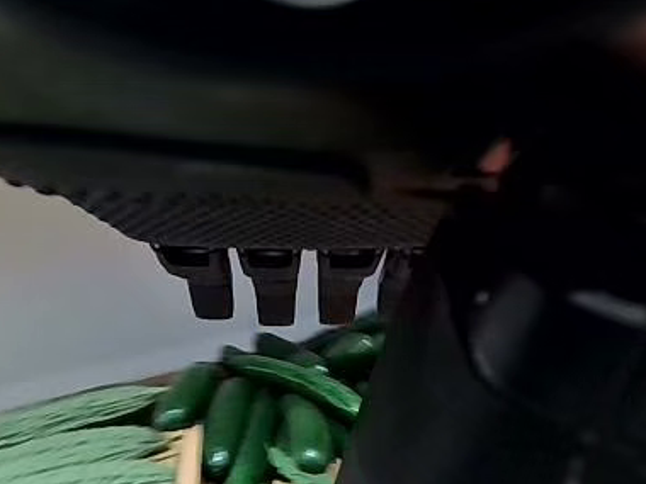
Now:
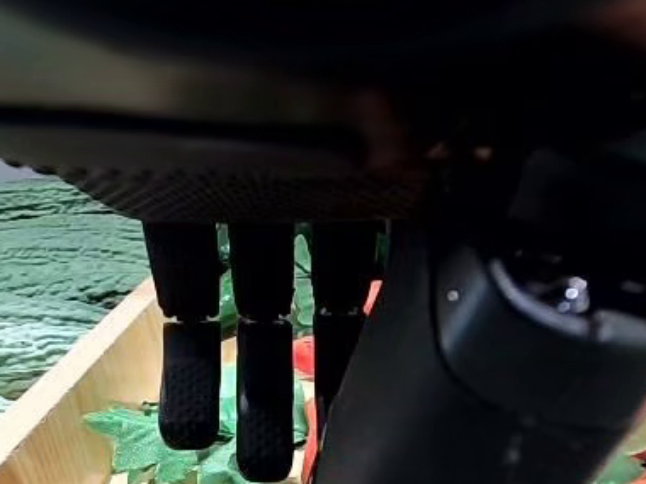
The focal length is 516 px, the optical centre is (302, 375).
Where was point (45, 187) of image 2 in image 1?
[21, 416]
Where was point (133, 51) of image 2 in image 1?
on the gripper
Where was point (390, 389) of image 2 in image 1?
on the gripper
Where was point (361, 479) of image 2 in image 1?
on the gripper
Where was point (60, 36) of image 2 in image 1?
on the gripper
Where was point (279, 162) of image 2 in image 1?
on the gripper
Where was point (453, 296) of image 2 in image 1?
on the gripper
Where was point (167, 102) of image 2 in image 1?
on the gripper
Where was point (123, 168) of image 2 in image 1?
on the gripper
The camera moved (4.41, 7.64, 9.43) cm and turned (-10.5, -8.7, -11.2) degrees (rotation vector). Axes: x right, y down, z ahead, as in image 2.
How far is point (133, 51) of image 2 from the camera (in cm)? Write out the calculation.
Same point in image 1: it moves with the camera, so can't triangulate
Estimated depth ≈ 4.2 cm
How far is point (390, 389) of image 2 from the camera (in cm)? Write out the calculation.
Same point in image 1: it moves with the camera, so can't triangulate
Estimated depth ≈ 5.3 cm
